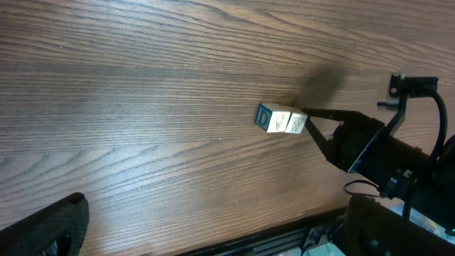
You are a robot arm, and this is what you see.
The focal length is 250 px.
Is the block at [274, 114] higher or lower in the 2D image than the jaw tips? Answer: higher
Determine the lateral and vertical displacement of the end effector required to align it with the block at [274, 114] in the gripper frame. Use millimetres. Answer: right: 76mm / down: 57mm
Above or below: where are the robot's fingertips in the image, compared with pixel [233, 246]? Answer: above
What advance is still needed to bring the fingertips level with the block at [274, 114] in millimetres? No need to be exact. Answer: 209mm
